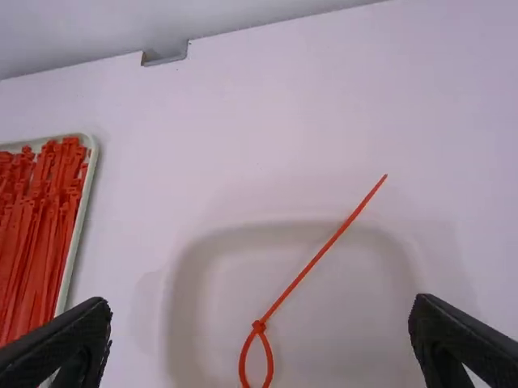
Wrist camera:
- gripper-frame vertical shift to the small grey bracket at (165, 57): Up by 5.7 cm
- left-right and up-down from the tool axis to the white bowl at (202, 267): Left by 5.1 cm, down by 10.0 cm
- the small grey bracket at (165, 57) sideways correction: Left by 12.8 cm
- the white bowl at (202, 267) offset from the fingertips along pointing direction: 14.9 cm
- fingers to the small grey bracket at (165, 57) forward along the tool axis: 38.9 cm
